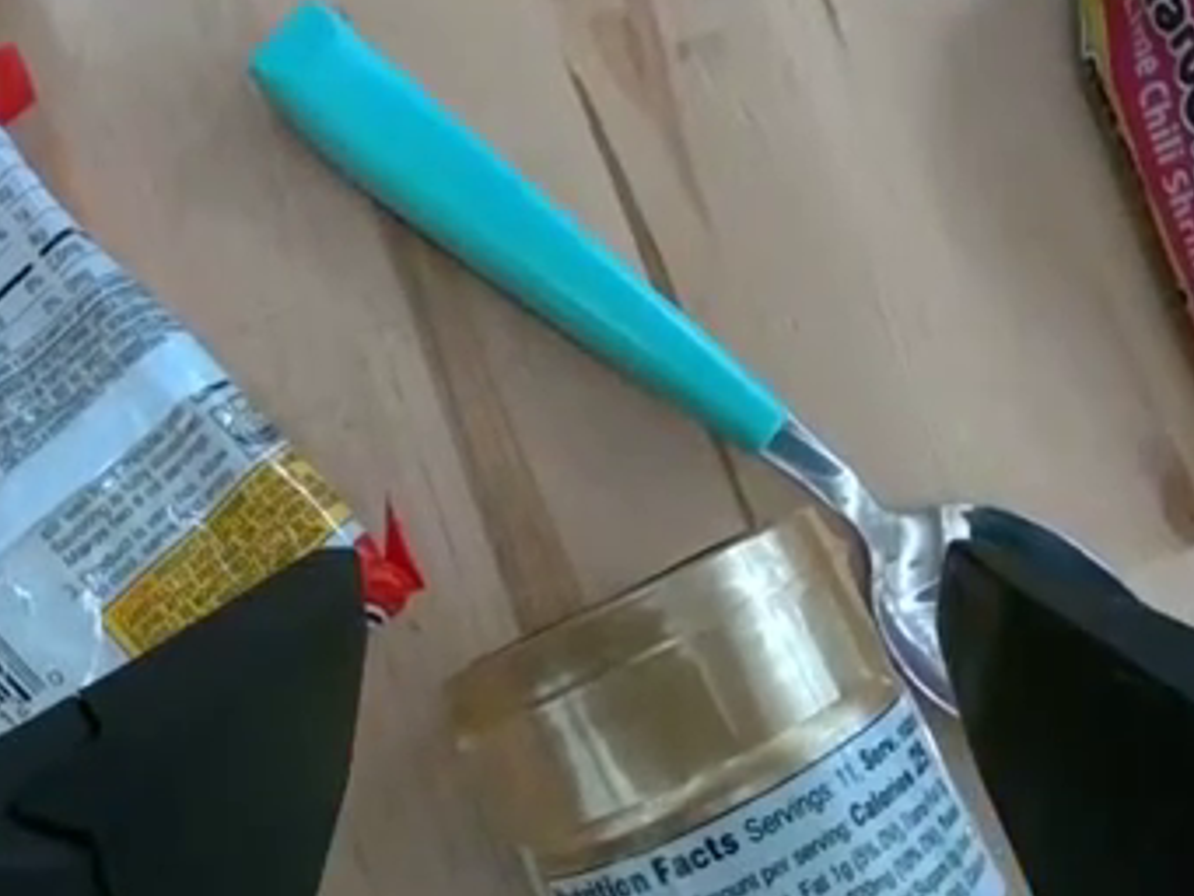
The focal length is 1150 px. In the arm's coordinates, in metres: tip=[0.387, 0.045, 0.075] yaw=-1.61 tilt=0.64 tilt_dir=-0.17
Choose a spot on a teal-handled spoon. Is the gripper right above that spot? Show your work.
Teal-handled spoon: at (572, 264)
Going straight down, the gripper lands at: (632, 632)
Error right in the image ≈ -0.004 m
Error up in the image ≈ 0.065 m
Image right, in the arm's axes = (cos(yaw), sin(yaw)) = (cos(-1.61), sin(-1.61)) = (-0.039, -0.999)
Image up, in the arm's axes = (-sin(yaw), cos(yaw)) = (0.999, -0.039)
Move = error right * image right + error up * image up = -0.004 * (-0.039, -0.999) + 0.065 * (0.999, -0.039) = (0.065, 0.001) m
Target = tip + move = (0.387, 0.045) + (0.065, 0.001) = (0.452, 0.046) m
Distance to move = sqrt(0.065^2 + 0.001^2) = 0.065 m
Lined up (within 0.02 m)? 0.065 >= 0.02, so no
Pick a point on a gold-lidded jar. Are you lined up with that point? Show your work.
Gold-lidded jar: at (751, 789)
Going straight down, the gripper lands at: (632, 632)
Error right in the image ≈ 0.014 m
Error up in the image ≈ -0.018 m
Image right, in the arm's axes = (cos(yaw), sin(yaw)) = (cos(-1.61), sin(-1.61)) = (-0.039, -0.999)
Image up, in the arm's axes = (-sin(yaw), cos(yaw)) = (0.999, -0.039)
Move = error right * image right + error up * image up = 0.014 * (-0.039, -0.999) + (-0.018) * (0.999, -0.039) = (-0.019, -0.013) m
Target = tip + move = (0.387, 0.045) + (-0.019, -0.013) = (0.368, 0.032) m
Distance to move = sqrt((-0.019)^2 + (-0.013)^2) = 0.023 m
Lined up (within 0.02 m)? 0.023 >= 0.02, so no
